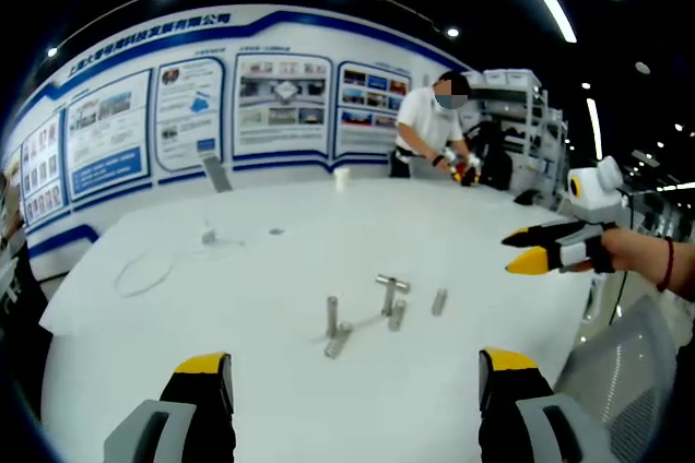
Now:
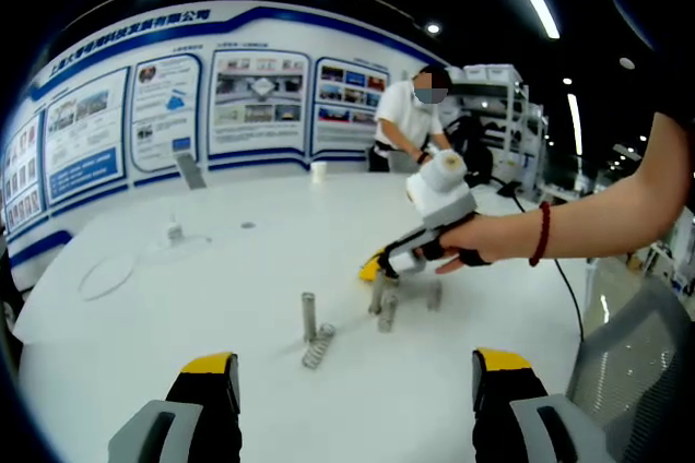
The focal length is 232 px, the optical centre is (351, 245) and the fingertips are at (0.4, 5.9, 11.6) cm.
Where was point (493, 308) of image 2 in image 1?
[497, 312]
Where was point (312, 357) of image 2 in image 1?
[333, 350]
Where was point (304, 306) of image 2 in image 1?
[328, 308]
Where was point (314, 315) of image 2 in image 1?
[336, 314]
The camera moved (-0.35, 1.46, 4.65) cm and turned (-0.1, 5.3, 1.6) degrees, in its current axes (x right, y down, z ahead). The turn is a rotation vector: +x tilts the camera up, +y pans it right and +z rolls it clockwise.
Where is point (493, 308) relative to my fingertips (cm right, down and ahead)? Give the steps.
Same point in image 1: (497, 312)
Lens distortion: too large to triangulate
Depth ≈ 27.4 cm
Right of the camera ≈ 19.9 cm
Down from the camera ≈ 8.9 cm
From the fingertips = (right, down, depth) − fingertips = (19.9, 8.9, 27.4) − (0.4, 5.9, 11.6) = (19.5, 3.0, 15.8) cm
Between the fingers? no
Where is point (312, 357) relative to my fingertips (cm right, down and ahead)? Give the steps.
Same point in image 1: (333, 350)
Lens distortion: small
Corrected for the turn = (333, 350) rotated by (0.1, -5.3, -1.6) degrees = (314, 351)
Disparity in y = 351 − 357 = -6 px, too small to triangulate
Depth ≈ 19.8 cm
Right of the camera ≈ -3.7 cm
Down from the camera ≈ 10.5 cm
From the fingertips = (right, down, depth) − fingertips = (-3.7, 10.5, 19.8) − (0.4, 5.9, 11.6) = (-4.1, 4.6, 8.2) cm
Between the fingers? no
